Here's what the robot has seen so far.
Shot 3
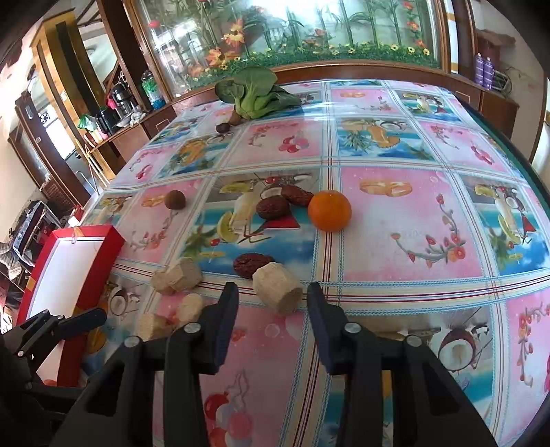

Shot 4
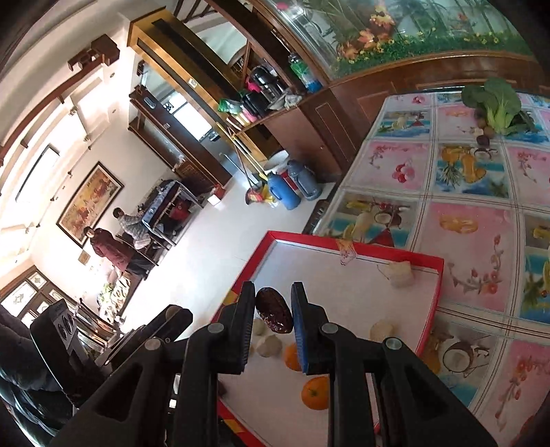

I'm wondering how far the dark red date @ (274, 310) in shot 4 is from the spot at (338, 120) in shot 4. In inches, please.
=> 57.2
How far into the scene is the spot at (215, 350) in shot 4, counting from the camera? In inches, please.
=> 2.7
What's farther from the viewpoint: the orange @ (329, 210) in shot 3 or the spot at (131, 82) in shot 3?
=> spot at (131, 82) in shot 3
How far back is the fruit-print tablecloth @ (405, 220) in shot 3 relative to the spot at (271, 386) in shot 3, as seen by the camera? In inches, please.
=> 1.9
